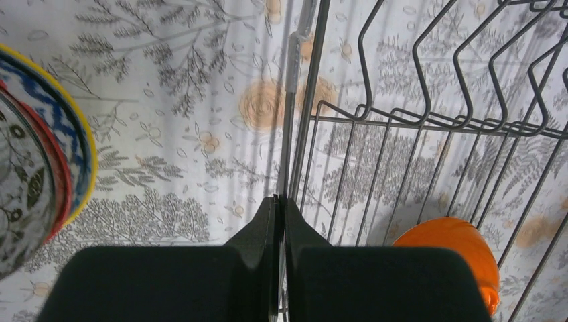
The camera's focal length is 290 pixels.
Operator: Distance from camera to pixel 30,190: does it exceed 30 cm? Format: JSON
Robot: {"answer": false}
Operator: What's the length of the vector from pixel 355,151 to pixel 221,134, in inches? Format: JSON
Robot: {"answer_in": 4.6}
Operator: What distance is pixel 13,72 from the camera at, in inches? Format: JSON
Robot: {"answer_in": 5.0}
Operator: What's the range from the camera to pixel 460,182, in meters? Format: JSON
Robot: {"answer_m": 0.296}
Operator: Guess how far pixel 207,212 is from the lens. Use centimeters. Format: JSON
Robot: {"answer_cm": 25.0}
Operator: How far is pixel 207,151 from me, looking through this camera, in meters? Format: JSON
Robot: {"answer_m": 0.229}
